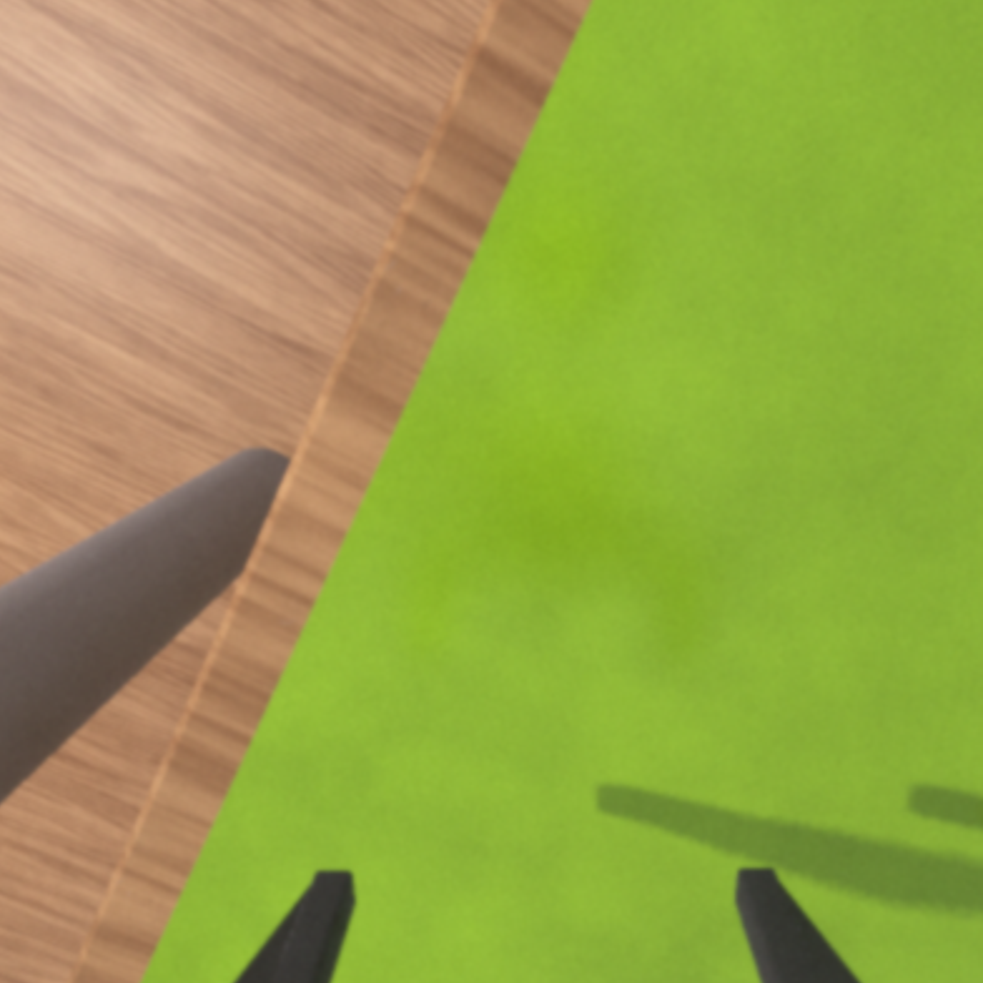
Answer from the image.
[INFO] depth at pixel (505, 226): 5 inches
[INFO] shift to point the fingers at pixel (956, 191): right: 3 inches, up: 4 inches
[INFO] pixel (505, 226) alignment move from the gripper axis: left: 0 inches, up: 4 inches
